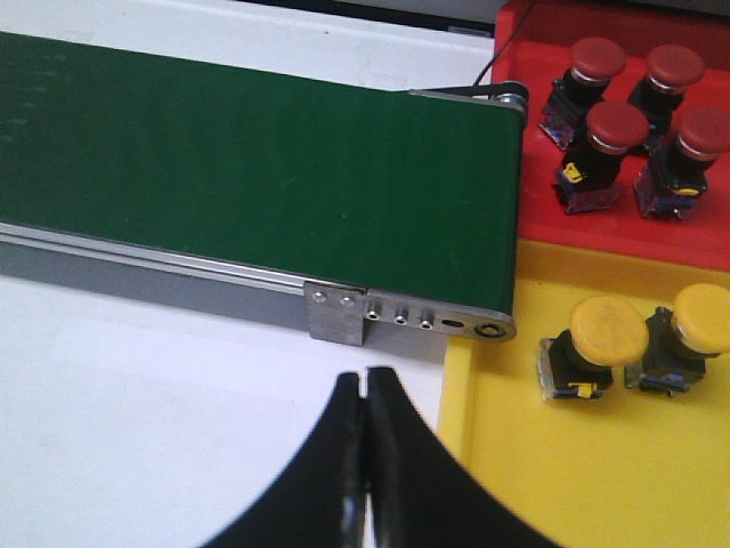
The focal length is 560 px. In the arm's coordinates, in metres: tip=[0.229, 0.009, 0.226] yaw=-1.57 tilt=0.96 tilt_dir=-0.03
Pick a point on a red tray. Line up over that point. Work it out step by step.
Red tray: pixel (696, 240)
Where the gripper would land: below the image
Gap right in the image ≈ 0.237 m
Gap up in the image ≈ 0.195 m
Image right, in the arm's axes = (cos(yaw), sin(yaw)) = (cos(-1.57), sin(-1.57)) = (0.001, -1.000)
Image up, in the arm's axes = (-sin(yaw), cos(yaw)) = (1.000, 0.001)
Move = gap right · image right + gap up · image up = 0.237 · (0.001, -1.000) + 0.195 · (1.000, 0.001) = (0.195, -0.237) m
New position = tip + move = (0.229, 0.009) + (0.195, -0.237) = (0.424, -0.228) m
Distance to move = √(0.195² + (-0.237)²) = 0.307 m
Already lined up (within 0.02 m)? 0.307 ≥ 0.02, so no
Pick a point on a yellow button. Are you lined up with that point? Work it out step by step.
Yellow button: pixel (609, 331)
Where the gripper would land: below the image
Gap right in the image ≈ 0.121 m
Gap up in the image ≈ 0.087 m
Image right, in the arm's axes = (cos(yaw), sin(yaw)) = (cos(-1.57), sin(-1.57)) = (0.001, -1.000)
Image up, in the arm's axes = (-sin(yaw), cos(yaw)) = (1.000, 0.001)
Move = gap right · image right + gap up · image up = 0.121 · (0.001, -1.000) + 0.087 · (1.000, 0.001) = (0.087, -0.121) m
New position = tip + move = (0.229, 0.009) + (0.087, -0.121) = (0.316, -0.112) m
Distance to move = √(0.087² + (-0.121)²) = 0.149 m
Lined up (within 0.02 m)? 0.149 ≥ 0.02, so no
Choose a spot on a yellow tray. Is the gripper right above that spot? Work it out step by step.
Yellow tray: pixel (624, 468)
Where the gripper would land: below the image
Gap right in the image ≈ 0.148 m
Gap up in the image ≈ 0.042 m
Image right, in the arm's axes = (cos(yaw), sin(yaw)) = (cos(-1.57), sin(-1.57)) = (0.001, -1.000)
Image up, in the arm's axes = (-sin(yaw), cos(yaw)) = (1.000, 0.001)
Move = gap right · image right + gap up · image up = 0.148 · (0.001, -1.000) + 0.042 · (1.000, 0.001) = (0.042, -0.148) m
New position = tip + move = (0.229, 0.009) + (0.042, -0.148) = (0.271, -0.139) m
Distance to move = √(0.042² + (-0.148)²) = 0.154 m
Lined up (within 0.02 m)? 0.154 ≥ 0.02, so no
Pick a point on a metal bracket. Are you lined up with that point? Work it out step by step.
Metal bracket: pixel (335, 307)
Where the gripper would land: below the image
Gap right in the image ≈ -0.013 m
Gap up in the image ≈ 0.115 m
Image right, in the arm's axes = (cos(yaw), sin(yaw)) = (cos(-1.57), sin(-1.57)) = (0.001, -1.000)
Image up, in the arm's axes = (-sin(yaw), cos(yaw)) = (1.000, 0.001)
Move = gap right · image right + gap up · image up = -0.013 · (0.001, -1.000) + 0.115 · (1.000, 0.001) = (0.115, 0.013) m
New position = tip + move = (0.229, 0.009) + (0.115, 0.013) = (0.344, 0.022) m
Distance to move = √(0.115² + 0.013²) = 0.116 m
Lined up (within 0.02 m)? 0.116 ≥ 0.02, so no
